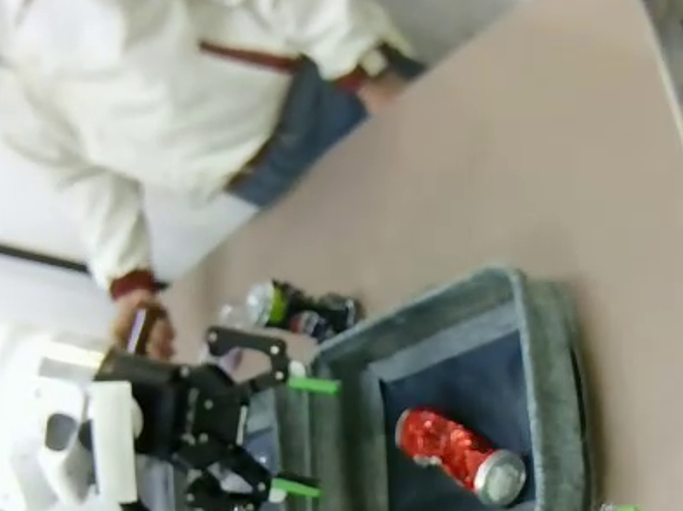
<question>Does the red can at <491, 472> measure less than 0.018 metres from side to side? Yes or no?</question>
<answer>no</answer>
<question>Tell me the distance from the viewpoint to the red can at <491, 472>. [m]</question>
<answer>0.500 metres, roughly.</answer>
